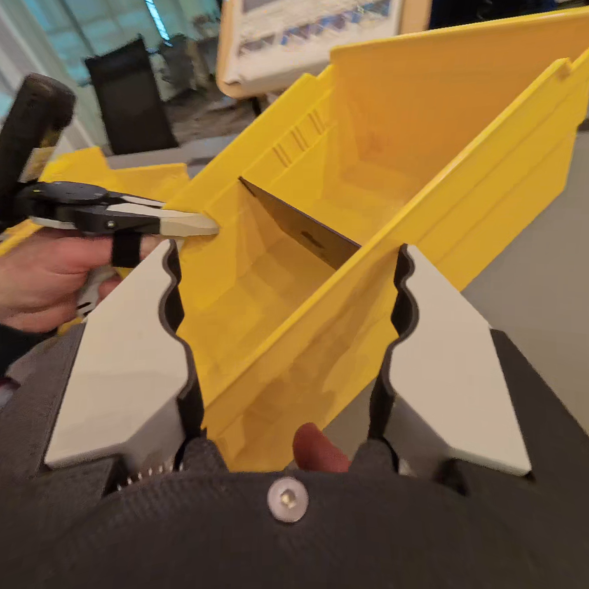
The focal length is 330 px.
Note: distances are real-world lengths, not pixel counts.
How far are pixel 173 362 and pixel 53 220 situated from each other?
0.790 ft

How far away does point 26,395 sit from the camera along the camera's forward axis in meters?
0.069

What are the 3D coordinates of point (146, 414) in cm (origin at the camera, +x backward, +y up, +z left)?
(-6.6, -2.3, 2.9)

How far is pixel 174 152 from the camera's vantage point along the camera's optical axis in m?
0.975

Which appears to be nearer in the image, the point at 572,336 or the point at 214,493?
the point at 214,493

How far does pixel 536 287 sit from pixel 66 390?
0.348 meters

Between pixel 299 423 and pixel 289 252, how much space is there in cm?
18.3

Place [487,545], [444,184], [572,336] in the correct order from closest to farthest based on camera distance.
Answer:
[487,545], [444,184], [572,336]

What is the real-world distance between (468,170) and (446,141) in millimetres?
139

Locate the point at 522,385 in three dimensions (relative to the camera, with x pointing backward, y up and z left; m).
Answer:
(-0.075, -0.019, -0.049)

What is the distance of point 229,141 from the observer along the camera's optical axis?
0.887 meters

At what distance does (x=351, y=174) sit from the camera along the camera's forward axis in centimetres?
34.4

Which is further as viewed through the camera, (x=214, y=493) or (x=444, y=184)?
(x=444, y=184)

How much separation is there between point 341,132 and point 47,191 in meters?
0.267

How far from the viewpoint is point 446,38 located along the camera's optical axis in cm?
21.0

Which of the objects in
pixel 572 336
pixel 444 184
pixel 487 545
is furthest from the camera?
pixel 572 336

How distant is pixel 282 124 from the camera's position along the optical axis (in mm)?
300

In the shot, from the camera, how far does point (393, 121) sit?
0.289 metres

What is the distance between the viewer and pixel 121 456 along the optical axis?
0.201 ft

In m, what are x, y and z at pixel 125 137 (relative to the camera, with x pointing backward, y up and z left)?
(-1.476, 0.739, 0.790)

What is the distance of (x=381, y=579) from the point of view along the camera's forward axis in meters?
0.045

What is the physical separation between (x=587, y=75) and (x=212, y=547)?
243 mm
